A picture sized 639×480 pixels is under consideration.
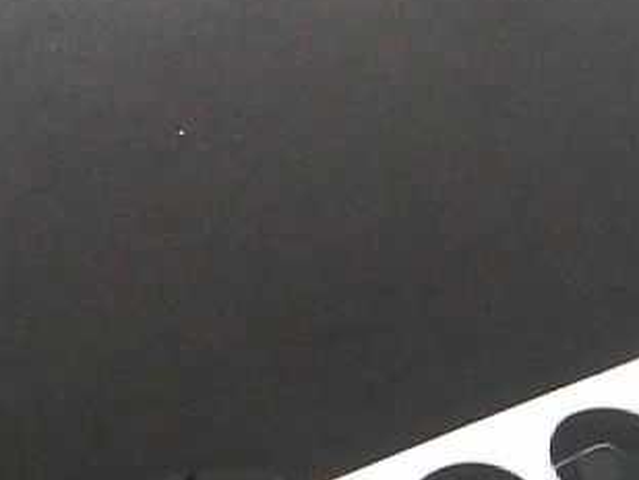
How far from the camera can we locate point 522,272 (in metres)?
0.364

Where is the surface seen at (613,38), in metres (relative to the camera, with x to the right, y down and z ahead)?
(0.146, -0.101, 0.501)

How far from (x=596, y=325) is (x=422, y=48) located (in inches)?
8.11

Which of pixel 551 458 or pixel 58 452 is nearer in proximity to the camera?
pixel 551 458

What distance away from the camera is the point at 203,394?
0.325 meters

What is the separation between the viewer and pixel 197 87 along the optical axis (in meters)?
0.477

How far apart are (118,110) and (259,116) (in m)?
0.062

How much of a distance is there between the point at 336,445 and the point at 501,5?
12.17 inches

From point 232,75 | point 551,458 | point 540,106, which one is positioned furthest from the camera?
point 232,75

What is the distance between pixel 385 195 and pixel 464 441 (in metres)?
0.230

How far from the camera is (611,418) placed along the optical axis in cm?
18.4

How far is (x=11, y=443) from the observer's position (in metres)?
0.313

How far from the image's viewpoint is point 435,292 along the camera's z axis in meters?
0.356

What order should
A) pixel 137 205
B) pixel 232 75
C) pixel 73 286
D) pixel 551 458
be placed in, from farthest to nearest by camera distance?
pixel 232 75, pixel 137 205, pixel 73 286, pixel 551 458

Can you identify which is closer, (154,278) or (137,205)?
(154,278)

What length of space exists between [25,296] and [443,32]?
0.827ft

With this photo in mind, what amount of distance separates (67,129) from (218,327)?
14.9 centimetres

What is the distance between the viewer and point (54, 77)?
48.9cm

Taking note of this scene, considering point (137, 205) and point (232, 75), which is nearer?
point (137, 205)

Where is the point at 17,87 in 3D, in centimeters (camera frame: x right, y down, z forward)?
(-13.5, -6.8, 48.2)

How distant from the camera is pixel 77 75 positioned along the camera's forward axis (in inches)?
19.31

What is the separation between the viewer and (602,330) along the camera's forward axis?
33.8 cm

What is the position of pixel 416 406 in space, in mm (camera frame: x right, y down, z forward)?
(30, 52, 315)
